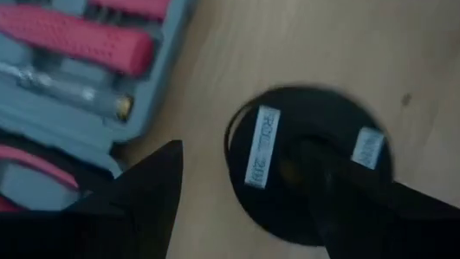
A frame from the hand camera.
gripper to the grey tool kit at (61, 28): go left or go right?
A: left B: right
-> A
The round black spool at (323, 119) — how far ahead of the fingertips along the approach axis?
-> 2.5 centimetres
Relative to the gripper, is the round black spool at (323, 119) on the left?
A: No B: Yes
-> A
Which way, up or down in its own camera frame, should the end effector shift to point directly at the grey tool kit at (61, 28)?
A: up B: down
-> A
